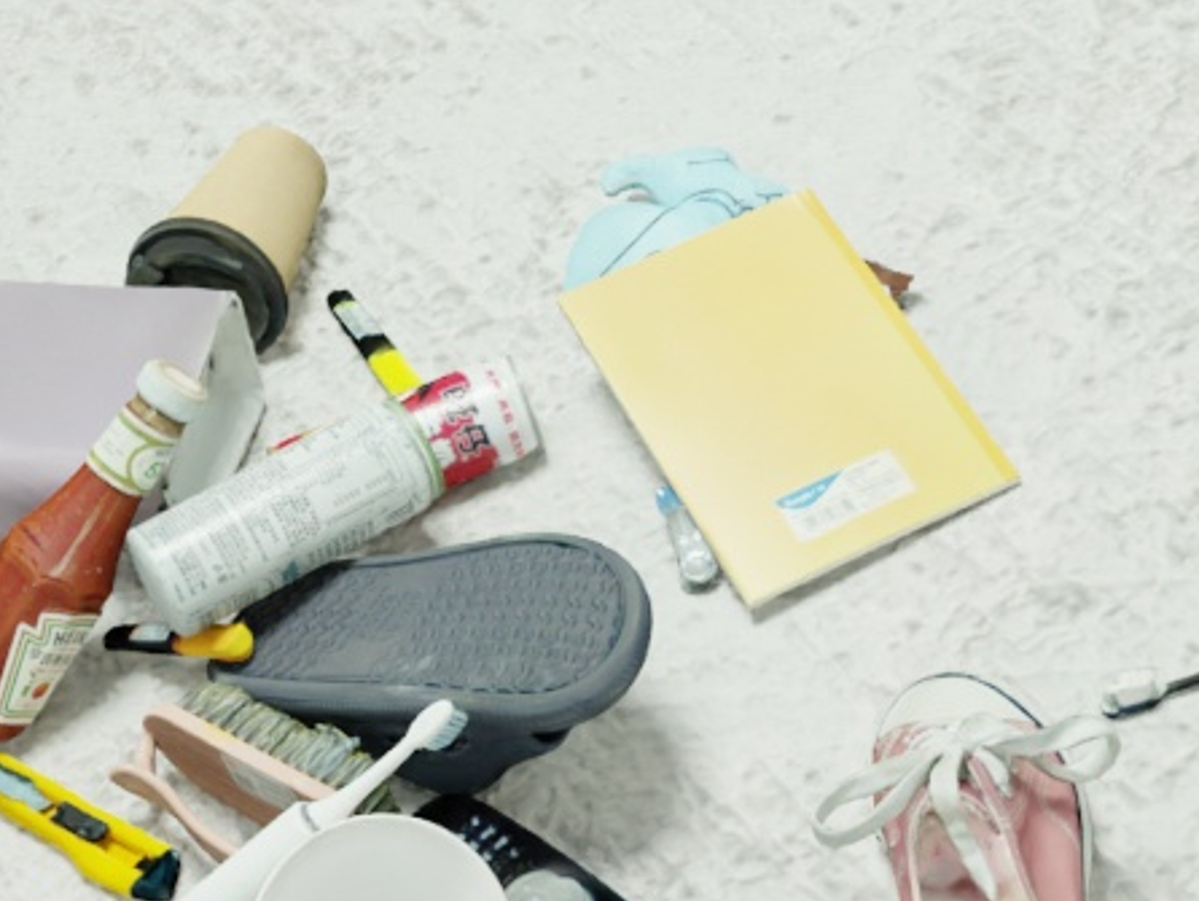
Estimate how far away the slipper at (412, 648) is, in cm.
112.8
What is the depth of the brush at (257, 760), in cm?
112.0
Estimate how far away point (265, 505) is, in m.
1.144
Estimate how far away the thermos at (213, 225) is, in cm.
137.3
